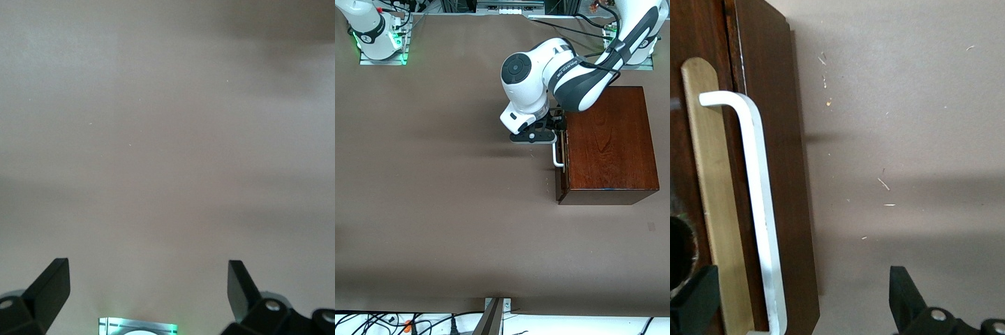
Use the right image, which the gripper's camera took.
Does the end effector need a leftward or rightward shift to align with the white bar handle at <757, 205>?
left
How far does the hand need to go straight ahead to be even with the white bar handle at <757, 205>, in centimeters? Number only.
0.8
